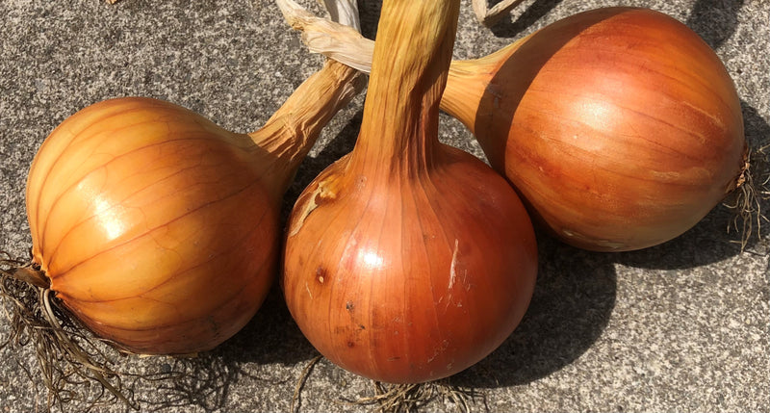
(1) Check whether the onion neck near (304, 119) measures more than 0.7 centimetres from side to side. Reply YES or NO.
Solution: YES.
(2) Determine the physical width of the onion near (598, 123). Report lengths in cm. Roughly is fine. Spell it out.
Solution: Eight centimetres.
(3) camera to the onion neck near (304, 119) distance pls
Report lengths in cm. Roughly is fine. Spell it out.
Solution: Thirty-six centimetres.
